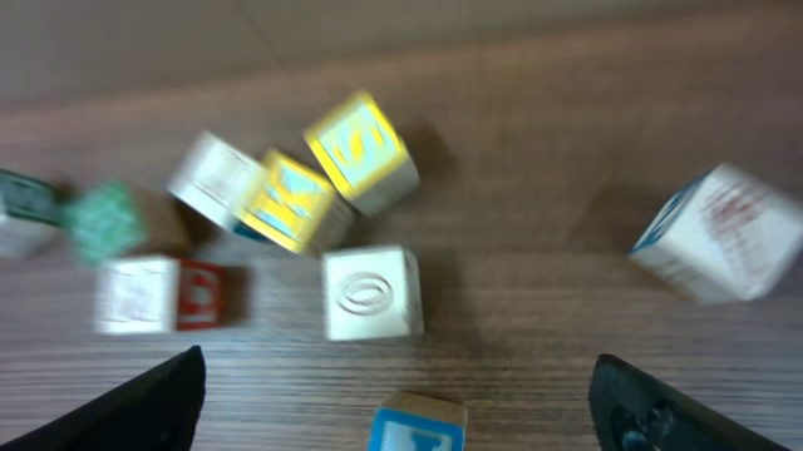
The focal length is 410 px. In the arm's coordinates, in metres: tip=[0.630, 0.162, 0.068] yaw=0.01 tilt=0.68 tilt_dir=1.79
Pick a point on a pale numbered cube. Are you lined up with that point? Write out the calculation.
Pale numbered cube: at (372, 288)
Where the gripper would land, going straight down: (428, 352)
Offset right in the image ≈ -0.017 m
Offset up in the image ≈ 0.023 m
Image right, in the arm's axes = (cos(yaw), sin(yaw)) = (cos(0.01), sin(0.01)) = (1.000, 0.010)
Image up, in the arm's axes = (-sin(yaw), cos(yaw)) = (-0.010, 1.000)
Move = offset right × image right + offset up × image up = -0.017 × (1.000, 0.010) + 0.023 × (-0.010, 1.000) = (-0.017, 0.023) m
New position = tip + move = (0.630, 0.162) + (-0.017, 0.023) = (0.613, 0.185) m
Distance to move = √((-0.017)² + 0.023²) = 0.029 m
Lined up (within 0.02 m)? 0.029 ≥ 0.02, so no
